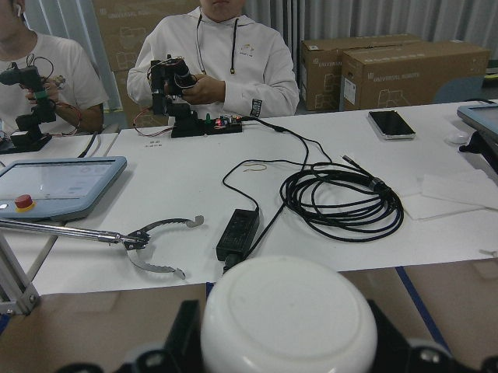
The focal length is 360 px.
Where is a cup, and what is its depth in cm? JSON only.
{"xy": [288, 326], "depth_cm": 11.8}
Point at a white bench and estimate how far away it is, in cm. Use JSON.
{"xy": [311, 247], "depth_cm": 60.2}
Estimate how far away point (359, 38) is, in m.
2.957
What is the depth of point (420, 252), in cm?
57.8
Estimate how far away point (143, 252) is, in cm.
61.4
